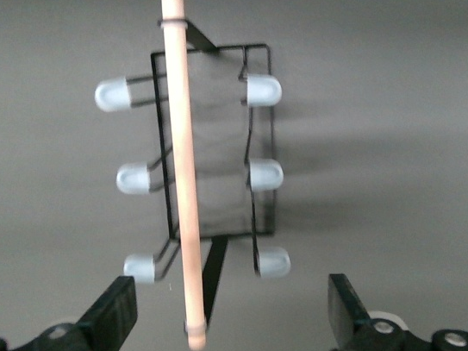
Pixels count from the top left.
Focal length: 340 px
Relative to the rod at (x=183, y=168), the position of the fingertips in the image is lower.
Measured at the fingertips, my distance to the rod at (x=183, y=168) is 9.5 centimetres.
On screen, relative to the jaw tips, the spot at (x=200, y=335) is lower.
